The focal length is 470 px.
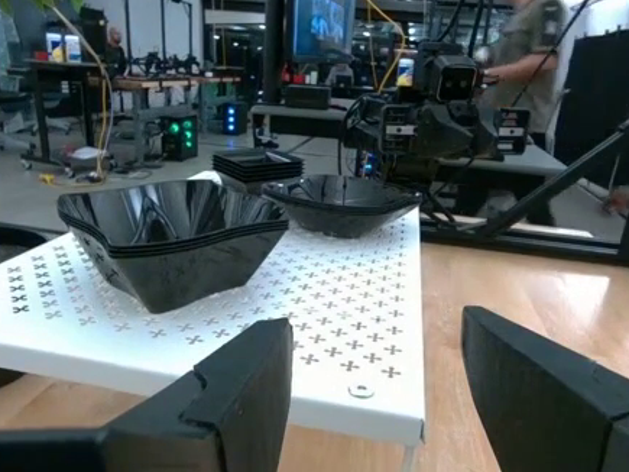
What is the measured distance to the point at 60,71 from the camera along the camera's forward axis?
454.4 centimetres

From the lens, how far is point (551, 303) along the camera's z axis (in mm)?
563

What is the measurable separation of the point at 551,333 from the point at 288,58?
94.5 cm

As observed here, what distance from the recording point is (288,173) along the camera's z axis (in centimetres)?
41.0

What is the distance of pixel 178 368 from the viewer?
0.178m

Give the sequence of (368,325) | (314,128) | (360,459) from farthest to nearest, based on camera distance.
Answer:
(314,128) → (360,459) → (368,325)

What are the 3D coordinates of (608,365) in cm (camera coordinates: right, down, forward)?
(28.4, 12.5, 43.8)

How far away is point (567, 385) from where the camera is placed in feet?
0.214

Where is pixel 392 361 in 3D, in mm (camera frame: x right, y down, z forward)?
(32, 51, 190)

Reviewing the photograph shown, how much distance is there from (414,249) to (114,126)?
17.917 ft

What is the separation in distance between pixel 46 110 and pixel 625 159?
5.327 m

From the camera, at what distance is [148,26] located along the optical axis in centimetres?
537.6

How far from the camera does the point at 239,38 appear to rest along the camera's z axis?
220.86 inches

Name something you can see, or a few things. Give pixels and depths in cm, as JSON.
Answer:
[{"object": "screen", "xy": [318, 13], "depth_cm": 127.1}]

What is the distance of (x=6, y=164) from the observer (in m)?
4.727

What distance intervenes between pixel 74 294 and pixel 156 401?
187 millimetres

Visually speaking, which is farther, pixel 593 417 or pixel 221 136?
pixel 221 136

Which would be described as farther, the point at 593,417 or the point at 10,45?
the point at 10,45
